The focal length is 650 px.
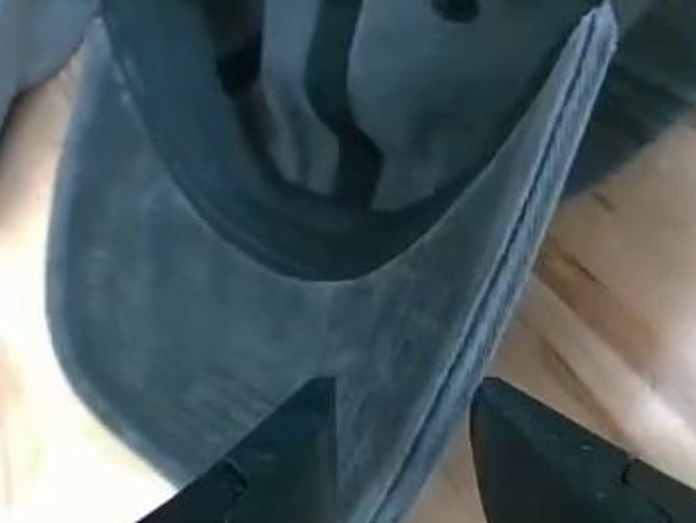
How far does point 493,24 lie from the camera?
0.144 metres

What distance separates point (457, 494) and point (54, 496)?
17.2 cm

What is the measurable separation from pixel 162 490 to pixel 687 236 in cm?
16.9

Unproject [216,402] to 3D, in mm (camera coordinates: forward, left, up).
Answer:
(179, 37, -39)

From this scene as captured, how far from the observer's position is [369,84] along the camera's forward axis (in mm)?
157

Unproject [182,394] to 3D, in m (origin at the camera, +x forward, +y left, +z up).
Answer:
(0.183, 0.047, -0.038)

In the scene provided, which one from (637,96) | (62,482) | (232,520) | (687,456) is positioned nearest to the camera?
(232,520)

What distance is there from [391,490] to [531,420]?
4.2 centimetres

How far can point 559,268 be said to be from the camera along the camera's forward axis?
14.2 centimetres

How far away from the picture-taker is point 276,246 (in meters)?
0.171

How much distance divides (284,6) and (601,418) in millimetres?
122

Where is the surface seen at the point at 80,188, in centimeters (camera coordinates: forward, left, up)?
(19.8, 8.2, 2.2)

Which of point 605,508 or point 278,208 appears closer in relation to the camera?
point 605,508

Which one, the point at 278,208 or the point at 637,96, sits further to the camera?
the point at 278,208

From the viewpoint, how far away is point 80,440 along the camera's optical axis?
24.1 centimetres

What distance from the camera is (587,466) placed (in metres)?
0.071

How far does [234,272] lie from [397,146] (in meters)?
0.057

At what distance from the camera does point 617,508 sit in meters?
0.061

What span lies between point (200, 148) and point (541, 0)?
98mm

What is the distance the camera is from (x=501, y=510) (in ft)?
0.287

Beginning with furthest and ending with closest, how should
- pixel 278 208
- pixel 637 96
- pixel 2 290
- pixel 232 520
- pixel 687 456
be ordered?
pixel 2 290 > pixel 278 208 > pixel 637 96 > pixel 687 456 > pixel 232 520

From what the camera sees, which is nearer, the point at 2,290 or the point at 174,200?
the point at 174,200

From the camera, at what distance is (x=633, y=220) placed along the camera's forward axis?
13.5cm
